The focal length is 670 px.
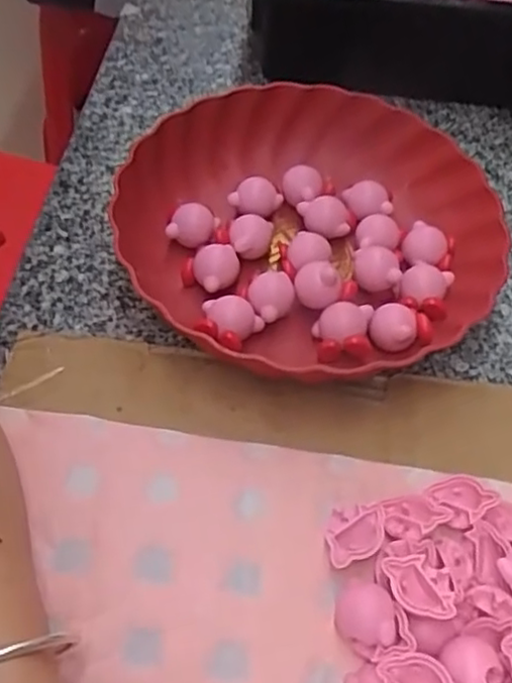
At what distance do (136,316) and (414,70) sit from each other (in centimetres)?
30.9

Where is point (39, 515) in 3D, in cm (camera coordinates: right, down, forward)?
(-11.1, 8.9, 34.2)

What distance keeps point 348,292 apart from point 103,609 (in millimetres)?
227

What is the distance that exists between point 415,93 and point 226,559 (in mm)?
416

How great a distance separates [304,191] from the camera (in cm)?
45.7

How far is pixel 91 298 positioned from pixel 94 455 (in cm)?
11.1

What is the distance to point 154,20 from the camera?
58.6 cm

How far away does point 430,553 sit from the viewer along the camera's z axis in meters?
0.330

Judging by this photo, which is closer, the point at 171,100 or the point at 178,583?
the point at 178,583

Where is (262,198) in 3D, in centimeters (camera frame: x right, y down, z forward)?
(0.4, -9.7, 45.3)

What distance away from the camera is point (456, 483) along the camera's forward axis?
0.360 metres

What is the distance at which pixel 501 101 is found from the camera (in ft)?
1.836

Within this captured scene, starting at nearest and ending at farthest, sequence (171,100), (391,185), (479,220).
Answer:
(479,220), (391,185), (171,100)

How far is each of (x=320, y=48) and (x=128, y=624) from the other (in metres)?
0.438

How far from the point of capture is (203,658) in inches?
12.21

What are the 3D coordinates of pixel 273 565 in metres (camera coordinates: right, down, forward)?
(0.009, 0.113, 0.337)

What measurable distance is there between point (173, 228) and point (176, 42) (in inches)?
8.76

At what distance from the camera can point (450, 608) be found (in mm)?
310

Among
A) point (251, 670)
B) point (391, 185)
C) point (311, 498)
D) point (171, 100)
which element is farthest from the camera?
point (171, 100)

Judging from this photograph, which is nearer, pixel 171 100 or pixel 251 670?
pixel 251 670

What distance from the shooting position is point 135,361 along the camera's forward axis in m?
0.401

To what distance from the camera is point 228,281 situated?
0.421 metres

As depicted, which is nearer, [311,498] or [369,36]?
[311,498]
